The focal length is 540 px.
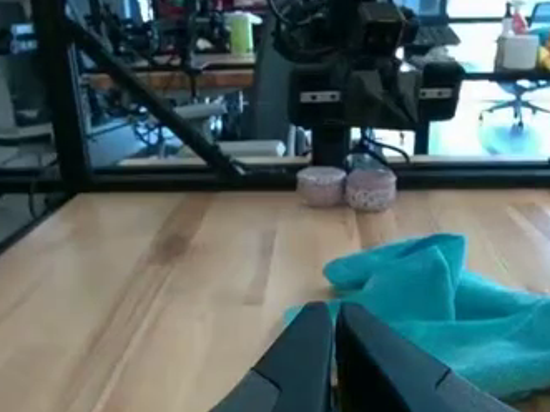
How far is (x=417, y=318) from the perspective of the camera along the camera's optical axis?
0.40 meters

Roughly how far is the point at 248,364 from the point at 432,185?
1.534 feet

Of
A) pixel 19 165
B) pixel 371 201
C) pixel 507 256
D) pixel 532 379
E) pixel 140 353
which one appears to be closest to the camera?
pixel 532 379

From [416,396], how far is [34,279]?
1.777ft

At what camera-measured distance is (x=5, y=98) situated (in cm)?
314.4

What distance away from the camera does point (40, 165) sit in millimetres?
856

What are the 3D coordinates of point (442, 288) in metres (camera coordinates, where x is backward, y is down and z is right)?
(-0.405, 0.063, 0.129)

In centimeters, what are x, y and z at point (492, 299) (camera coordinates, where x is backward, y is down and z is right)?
(-41.5, 7.4, 17.2)

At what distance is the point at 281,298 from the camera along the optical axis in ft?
1.58

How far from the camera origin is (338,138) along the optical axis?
72.2 centimetres

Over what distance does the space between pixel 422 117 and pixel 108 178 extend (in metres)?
0.46

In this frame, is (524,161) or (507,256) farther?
(524,161)

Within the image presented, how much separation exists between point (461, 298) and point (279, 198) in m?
0.36

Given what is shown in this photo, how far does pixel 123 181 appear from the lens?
800mm

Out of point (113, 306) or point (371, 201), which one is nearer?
point (113, 306)

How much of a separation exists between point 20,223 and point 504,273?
0.64 metres

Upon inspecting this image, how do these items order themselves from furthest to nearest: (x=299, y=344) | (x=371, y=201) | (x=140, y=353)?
1. (x=371, y=201)
2. (x=140, y=353)
3. (x=299, y=344)

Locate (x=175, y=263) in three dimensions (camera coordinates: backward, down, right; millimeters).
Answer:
(-560, 60, -103)

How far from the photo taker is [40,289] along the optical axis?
0.52 meters

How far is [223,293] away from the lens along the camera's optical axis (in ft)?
1.62

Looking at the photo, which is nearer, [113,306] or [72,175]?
[113,306]

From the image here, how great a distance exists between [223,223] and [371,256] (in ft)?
0.78

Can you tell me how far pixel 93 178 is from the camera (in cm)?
80.1
